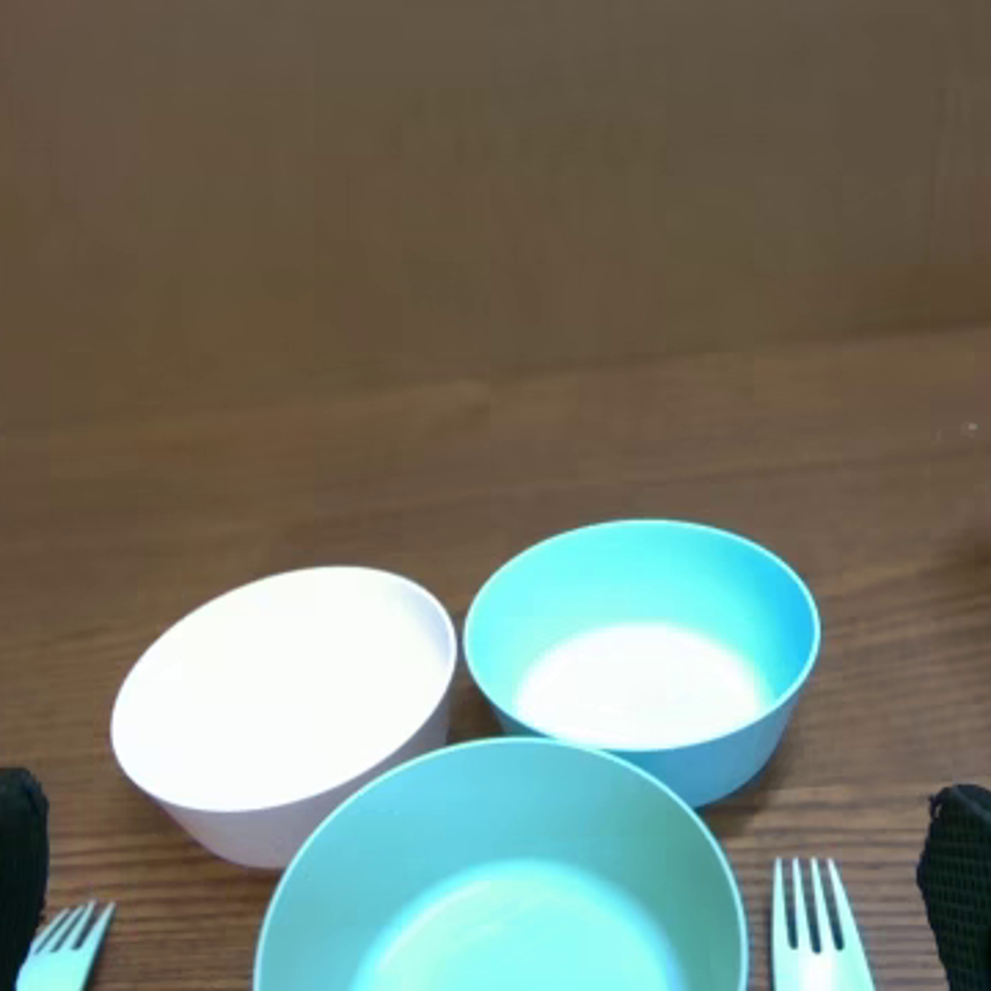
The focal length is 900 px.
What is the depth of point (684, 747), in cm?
26.6
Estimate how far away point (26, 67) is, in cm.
52.1
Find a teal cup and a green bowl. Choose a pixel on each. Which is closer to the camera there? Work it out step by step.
Teal cup: pixel (645, 620), depth: about 37.0 cm
Green bowl: pixel (518, 868), depth: about 27.3 cm
Depths: 27.3 < 37.0
Closer to the camera: green bowl
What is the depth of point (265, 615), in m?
0.368
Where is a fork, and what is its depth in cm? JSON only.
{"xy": [64, 948], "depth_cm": 27.0}
